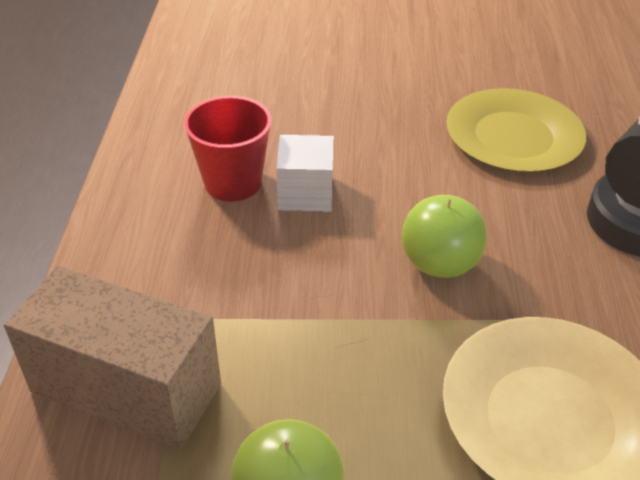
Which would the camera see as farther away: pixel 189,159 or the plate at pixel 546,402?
Out of pixel 189,159 and the plate at pixel 546,402, the one further from the camera is pixel 189,159.

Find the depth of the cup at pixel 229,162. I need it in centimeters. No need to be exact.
The z-distance from the camera to the cup at pixel 229,162 is 83 cm.

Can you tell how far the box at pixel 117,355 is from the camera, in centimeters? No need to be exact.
The box at pixel 117,355 sits 61 cm from the camera.

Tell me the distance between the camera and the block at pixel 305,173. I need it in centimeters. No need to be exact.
The camera sees the block at pixel 305,173 at a depth of 83 cm.

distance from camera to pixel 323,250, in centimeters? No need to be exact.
Relative to the camera, pixel 323,250 sits at a depth of 82 cm.

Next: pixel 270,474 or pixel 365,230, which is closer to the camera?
Checking pixel 270,474 against pixel 365,230, the one with less depth is pixel 270,474.

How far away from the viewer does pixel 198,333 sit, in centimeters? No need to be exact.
The camera is separated from pixel 198,333 by 63 cm.

